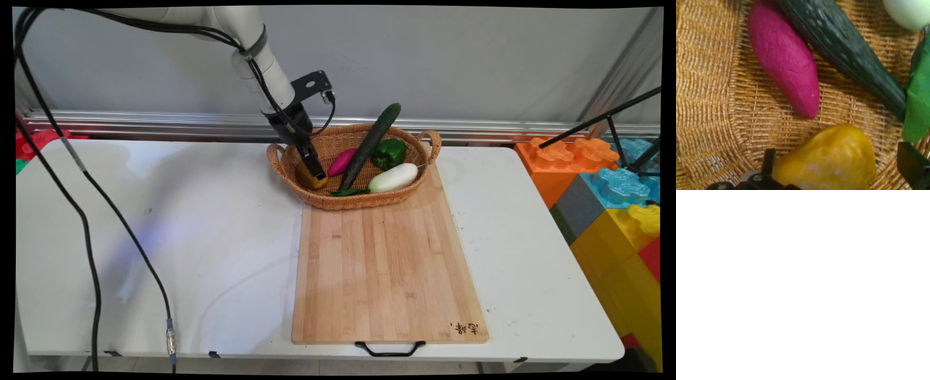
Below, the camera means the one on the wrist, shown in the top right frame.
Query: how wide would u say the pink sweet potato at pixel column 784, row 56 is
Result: About 3.7 cm across.
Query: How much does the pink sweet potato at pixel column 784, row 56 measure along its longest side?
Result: 9.3 cm, roughly.
